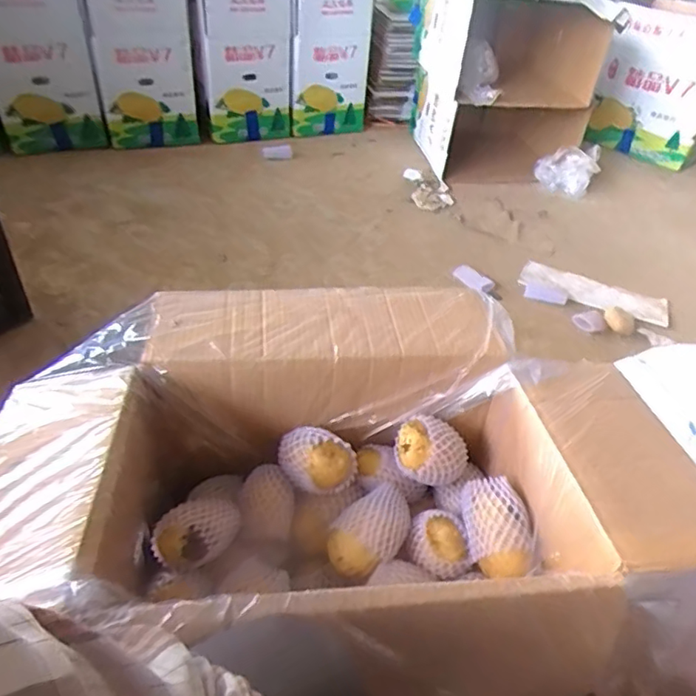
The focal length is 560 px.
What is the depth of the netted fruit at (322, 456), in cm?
68.6
